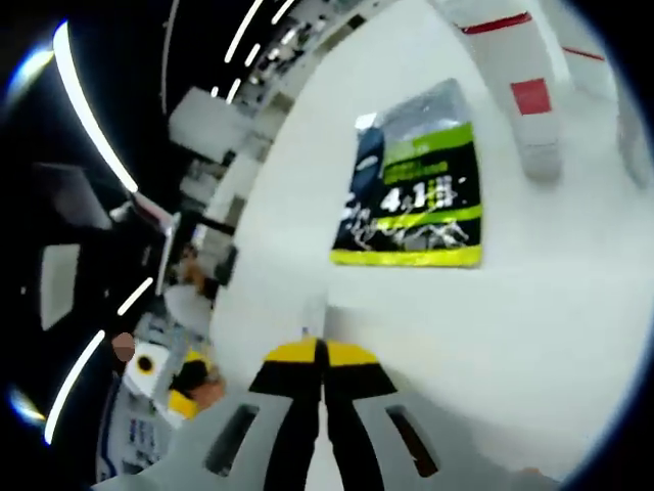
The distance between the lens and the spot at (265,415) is 5 centimeters.
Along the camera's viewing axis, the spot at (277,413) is 5 centimeters out.
